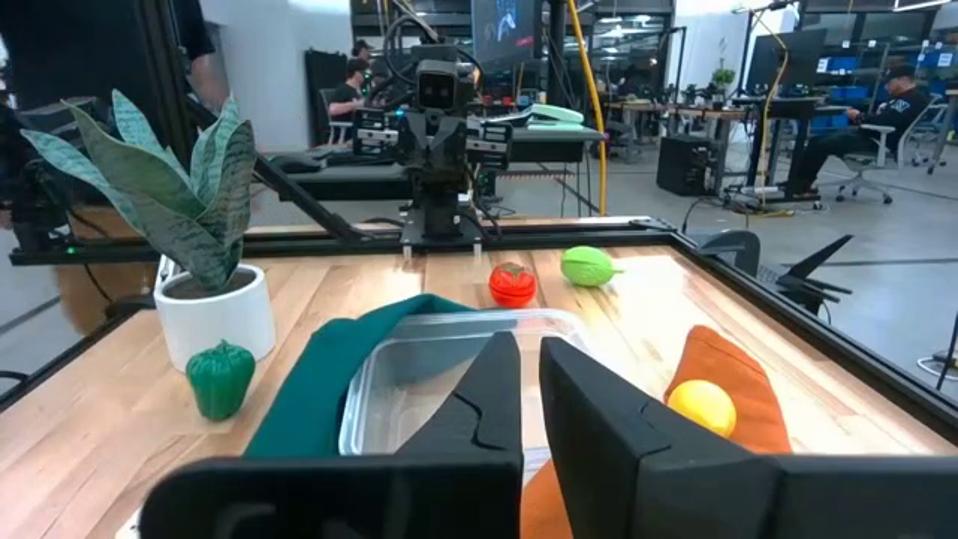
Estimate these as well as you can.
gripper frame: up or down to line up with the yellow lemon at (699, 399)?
You'd move down.

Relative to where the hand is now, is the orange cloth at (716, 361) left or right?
Easy: right.

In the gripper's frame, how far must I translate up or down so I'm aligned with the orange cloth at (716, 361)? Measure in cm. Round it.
Move 15 centimetres down.

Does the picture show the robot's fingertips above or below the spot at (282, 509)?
The robot's fingertips appear above the spot at (282, 509) in the picture.

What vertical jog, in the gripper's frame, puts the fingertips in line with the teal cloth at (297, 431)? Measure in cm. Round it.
Move the gripper 13 centimetres down.

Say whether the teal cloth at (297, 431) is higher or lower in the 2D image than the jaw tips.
The teal cloth at (297, 431) is lower in the 2D image.

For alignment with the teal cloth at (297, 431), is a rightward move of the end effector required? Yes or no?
No

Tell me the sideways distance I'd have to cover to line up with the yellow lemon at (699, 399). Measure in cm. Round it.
Estimate: 15 centimetres to the right.

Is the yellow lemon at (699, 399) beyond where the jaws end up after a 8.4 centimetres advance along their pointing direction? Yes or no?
Yes

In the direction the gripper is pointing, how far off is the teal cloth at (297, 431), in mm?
Looks like 139 millimetres.

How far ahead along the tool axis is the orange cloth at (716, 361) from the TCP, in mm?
About 248 millimetres.

